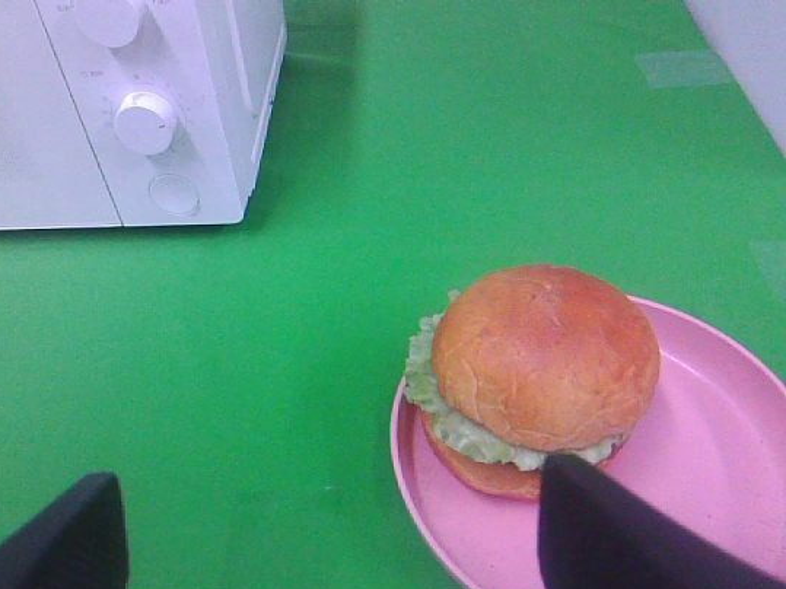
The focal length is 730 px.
- fingers closest to the pink plate seen at <712, 436> or the burger seen at <538, 365>: the burger
